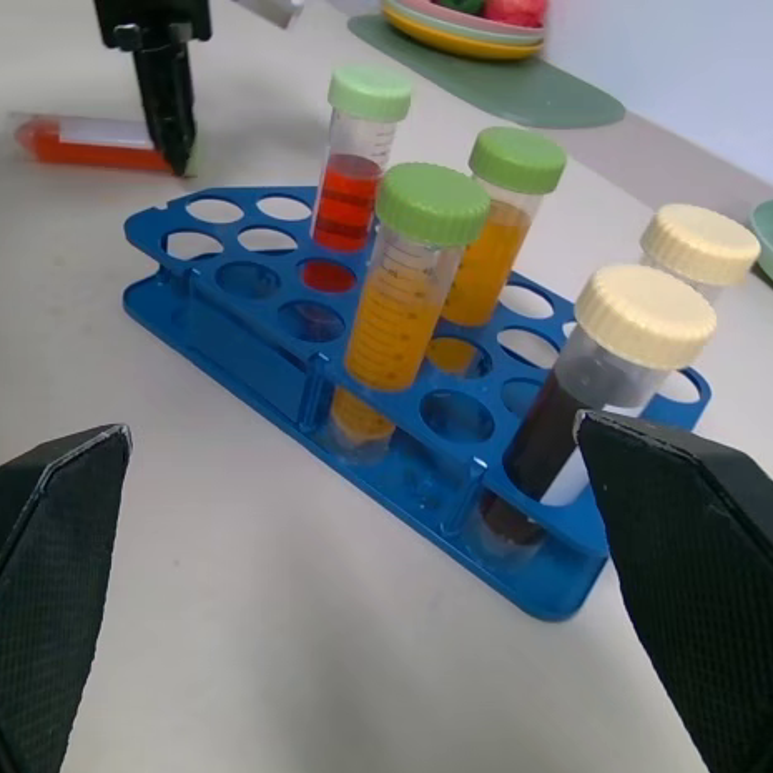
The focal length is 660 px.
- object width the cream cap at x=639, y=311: 33mm
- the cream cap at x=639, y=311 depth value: 172mm
